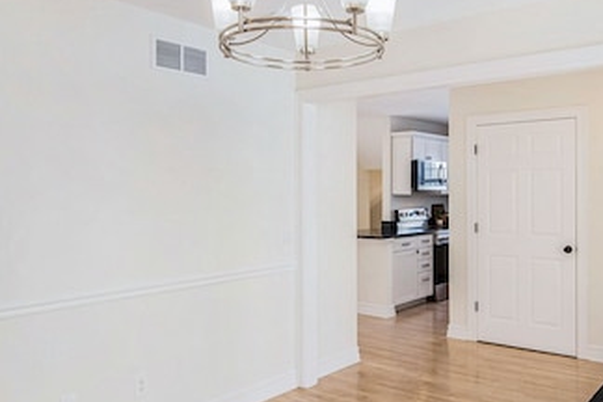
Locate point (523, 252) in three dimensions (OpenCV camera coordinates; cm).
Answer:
(201, 46, 499)

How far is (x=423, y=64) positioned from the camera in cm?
353

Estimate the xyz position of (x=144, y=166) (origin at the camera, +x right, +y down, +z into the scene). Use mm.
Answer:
(-871, -198, 3419)

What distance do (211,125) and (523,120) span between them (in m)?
2.82

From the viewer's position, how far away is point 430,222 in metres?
8.08

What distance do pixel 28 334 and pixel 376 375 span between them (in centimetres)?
250

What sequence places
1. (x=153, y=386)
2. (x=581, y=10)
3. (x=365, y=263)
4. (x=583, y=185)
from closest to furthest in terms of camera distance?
(x=581, y=10)
(x=153, y=386)
(x=583, y=185)
(x=365, y=263)

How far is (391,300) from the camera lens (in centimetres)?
652

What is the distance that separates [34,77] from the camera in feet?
9.79

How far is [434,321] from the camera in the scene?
619 cm

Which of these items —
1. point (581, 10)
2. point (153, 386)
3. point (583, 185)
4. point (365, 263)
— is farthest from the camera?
point (365, 263)

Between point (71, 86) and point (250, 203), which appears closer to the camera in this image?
point (71, 86)

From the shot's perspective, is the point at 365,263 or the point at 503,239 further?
the point at 365,263

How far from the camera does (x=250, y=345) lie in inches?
158

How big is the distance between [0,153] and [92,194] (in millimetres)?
475

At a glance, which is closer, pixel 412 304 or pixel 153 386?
pixel 153 386

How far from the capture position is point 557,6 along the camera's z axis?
291cm

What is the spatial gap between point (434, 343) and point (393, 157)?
291cm

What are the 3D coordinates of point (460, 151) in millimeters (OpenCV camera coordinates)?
(1541, -473, 5387)

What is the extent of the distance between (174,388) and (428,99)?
13.0 ft

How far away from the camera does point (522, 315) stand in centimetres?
500

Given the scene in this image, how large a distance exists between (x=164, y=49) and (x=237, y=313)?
174 centimetres

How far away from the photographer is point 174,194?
357 cm
